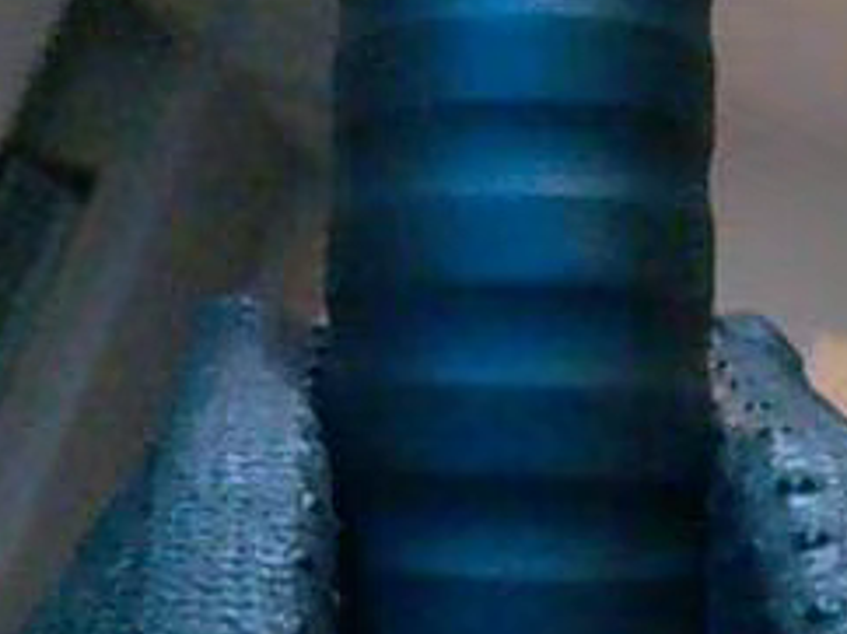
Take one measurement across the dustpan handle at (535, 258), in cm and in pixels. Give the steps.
Physical span: about 2.3 cm
Endpoints: (331, 256), (713, 260)
Span in pixels = sqrt((713 - 331)^2 + (260 - 256)^2) = 382 px
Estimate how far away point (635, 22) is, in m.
0.08
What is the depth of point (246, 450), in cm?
8.1
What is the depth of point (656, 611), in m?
0.08
